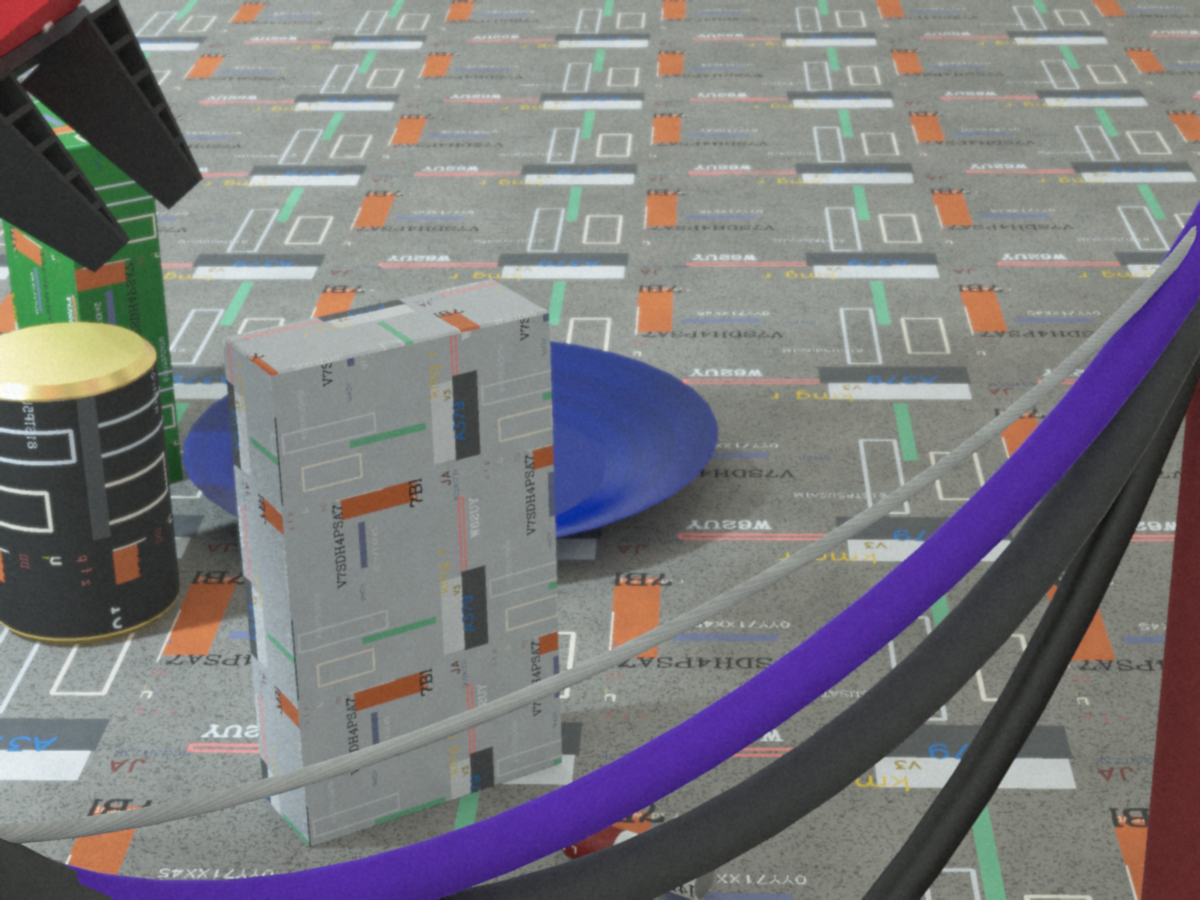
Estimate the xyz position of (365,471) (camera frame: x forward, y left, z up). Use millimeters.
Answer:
(730, 74, -7)

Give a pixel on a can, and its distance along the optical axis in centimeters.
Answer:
(83, 485), 87.3 centimeters

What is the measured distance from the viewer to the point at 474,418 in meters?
0.745

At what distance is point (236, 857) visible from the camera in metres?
0.766

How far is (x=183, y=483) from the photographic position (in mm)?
1041

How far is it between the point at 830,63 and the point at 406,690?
3.387 feet

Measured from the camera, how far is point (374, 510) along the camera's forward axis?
73.7cm

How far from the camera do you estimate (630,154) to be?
1500 mm

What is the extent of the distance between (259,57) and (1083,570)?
4.464 ft

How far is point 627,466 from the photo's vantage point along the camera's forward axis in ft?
3.383

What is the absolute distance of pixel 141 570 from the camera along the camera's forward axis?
90.0 centimetres

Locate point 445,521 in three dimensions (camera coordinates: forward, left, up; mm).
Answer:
(753, 51, -23)

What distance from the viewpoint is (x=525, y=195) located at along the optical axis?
1424 mm

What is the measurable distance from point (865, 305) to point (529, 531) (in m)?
0.503

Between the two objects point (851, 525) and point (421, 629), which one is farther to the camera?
point (421, 629)

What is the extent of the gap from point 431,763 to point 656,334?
45.7 cm

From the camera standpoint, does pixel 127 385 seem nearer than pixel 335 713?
No

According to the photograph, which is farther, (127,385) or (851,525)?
(127,385)
